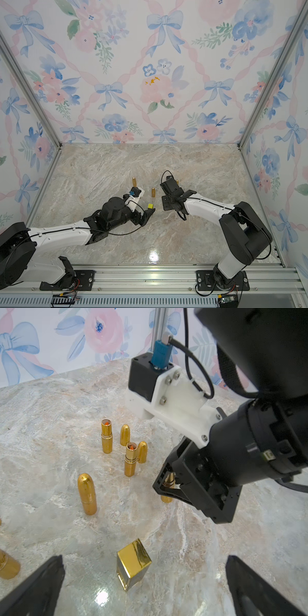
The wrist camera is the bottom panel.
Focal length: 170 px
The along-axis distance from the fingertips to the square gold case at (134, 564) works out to 0.03 m.
